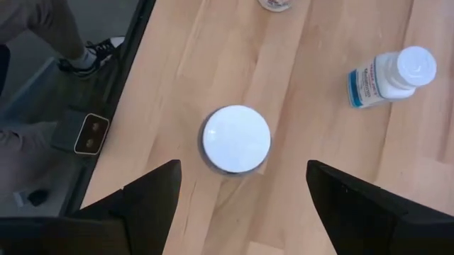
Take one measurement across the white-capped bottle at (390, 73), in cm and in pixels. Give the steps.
Physical span ≈ 4.9 cm
Endpoints: (385, 53), (397, 99)
Span in pixels = √((397 - 385)² + (99 - 53)²) = 48 px
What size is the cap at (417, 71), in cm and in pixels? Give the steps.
Physical span ≈ 3.8 cm
Endpoints: (417, 46), (417, 86)
Span in pixels = 86 - 46 = 40 px
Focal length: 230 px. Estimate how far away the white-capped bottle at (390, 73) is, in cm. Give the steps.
Distance from the camera = focal length × physical span / span in pixels = 230 × 4.9 / 48 = 23.5 cm
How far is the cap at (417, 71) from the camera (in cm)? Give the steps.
Distance from the camera = focal length × physical span / span in pixels = 230 × 3.8 / 40 = 21.9 cm
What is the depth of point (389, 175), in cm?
28.4
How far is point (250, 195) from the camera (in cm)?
27.3
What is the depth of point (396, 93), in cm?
23.2
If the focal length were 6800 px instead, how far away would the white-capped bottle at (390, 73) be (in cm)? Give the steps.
Distance from the camera = focal length × physical span / span in pixels = 6800 × 4.9 / 48 = 694.2 cm
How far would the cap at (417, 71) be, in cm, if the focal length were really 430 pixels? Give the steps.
Distance from the camera = focal length × physical span / span in pixels = 430 × 3.8 / 40 = 40.9 cm
